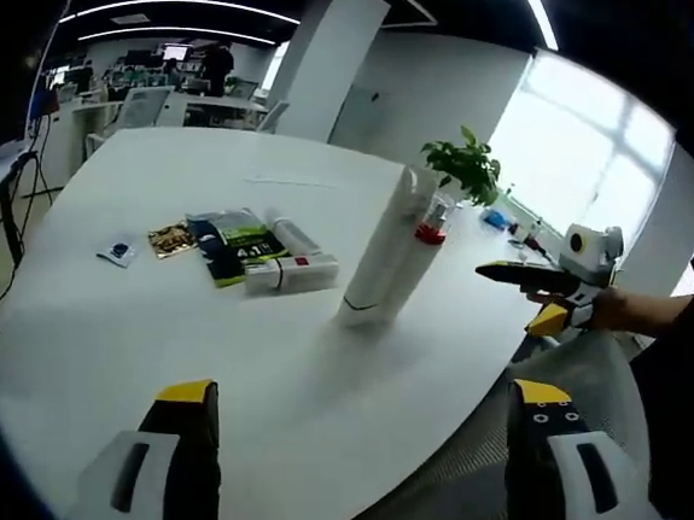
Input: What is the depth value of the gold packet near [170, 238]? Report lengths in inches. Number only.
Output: 11.4
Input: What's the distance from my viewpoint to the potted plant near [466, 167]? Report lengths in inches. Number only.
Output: 36.4
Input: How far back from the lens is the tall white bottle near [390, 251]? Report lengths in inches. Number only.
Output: 9.0
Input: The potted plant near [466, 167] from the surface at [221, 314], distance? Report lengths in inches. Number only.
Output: 40.3
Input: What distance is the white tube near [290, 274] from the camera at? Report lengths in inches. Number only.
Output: 11.3
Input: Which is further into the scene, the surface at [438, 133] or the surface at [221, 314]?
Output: surface at [438, 133]
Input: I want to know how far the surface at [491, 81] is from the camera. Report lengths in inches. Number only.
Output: 76.7
